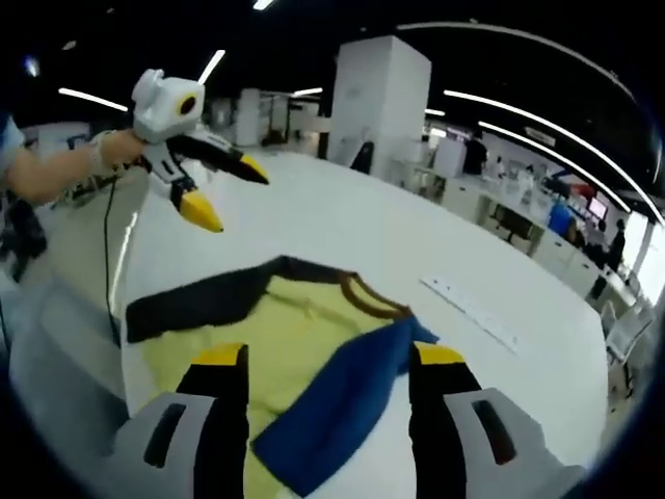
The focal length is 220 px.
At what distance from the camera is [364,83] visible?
2.37 metres

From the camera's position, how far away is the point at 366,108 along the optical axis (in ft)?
8.19

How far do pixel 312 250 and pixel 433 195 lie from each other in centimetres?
377.9

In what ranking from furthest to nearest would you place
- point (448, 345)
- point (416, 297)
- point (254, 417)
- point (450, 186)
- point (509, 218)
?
point (509, 218), point (450, 186), point (416, 297), point (448, 345), point (254, 417)

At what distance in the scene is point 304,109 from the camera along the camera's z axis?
19.127 ft

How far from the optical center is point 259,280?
0.35 meters

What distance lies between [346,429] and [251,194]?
2.571 ft

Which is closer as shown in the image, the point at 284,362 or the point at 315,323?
the point at 284,362

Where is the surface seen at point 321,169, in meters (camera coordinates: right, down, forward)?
(-0.040, -0.479, 1.252)

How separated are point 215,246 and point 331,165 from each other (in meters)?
1.13

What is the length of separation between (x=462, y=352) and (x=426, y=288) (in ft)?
0.55

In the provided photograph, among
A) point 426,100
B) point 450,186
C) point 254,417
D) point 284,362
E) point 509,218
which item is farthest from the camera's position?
point 426,100

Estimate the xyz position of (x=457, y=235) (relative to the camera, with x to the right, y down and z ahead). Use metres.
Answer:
(0.461, -0.054, 0.689)

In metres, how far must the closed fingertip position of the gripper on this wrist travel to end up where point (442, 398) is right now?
0.07

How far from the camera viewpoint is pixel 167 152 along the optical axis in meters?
0.16

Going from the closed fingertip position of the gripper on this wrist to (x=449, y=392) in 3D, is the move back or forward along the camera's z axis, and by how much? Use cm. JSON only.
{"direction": "back", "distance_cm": 6.5}

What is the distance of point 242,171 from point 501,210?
3.33m

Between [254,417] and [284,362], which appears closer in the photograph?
[254,417]

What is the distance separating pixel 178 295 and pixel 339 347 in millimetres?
283

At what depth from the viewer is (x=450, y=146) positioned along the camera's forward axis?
1.92 m

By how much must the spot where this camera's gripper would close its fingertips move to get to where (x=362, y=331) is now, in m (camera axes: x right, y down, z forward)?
(0.040, 0.067, 0.188)

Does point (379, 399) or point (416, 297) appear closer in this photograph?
point (379, 399)

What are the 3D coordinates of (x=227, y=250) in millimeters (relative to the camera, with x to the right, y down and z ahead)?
(-227, -1, 459)

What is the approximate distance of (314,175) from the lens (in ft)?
3.68

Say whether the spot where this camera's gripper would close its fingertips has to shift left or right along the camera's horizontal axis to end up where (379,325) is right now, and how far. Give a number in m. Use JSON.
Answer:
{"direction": "right", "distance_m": 0.070}

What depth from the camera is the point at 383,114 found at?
7.705ft

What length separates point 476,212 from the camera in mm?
1911
